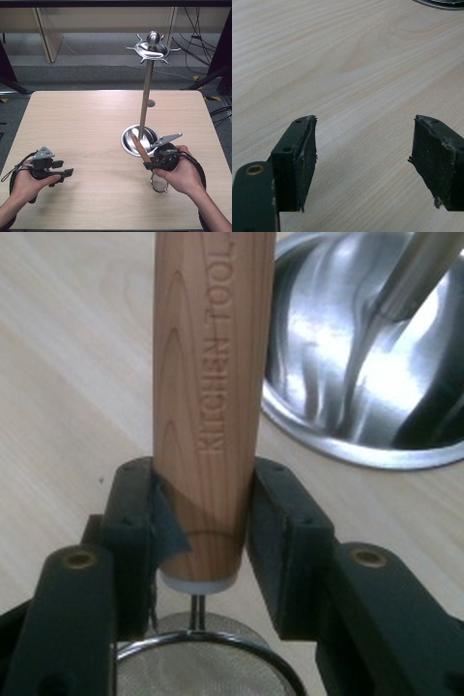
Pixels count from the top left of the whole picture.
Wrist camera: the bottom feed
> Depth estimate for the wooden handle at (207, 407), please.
8.7 centimetres
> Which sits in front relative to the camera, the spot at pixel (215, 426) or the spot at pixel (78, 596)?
the spot at pixel (78, 596)
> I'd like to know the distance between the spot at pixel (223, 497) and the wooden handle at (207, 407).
2.1 centimetres
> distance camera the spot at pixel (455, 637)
5.9 centimetres
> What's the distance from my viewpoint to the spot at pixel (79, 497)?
18.6 centimetres
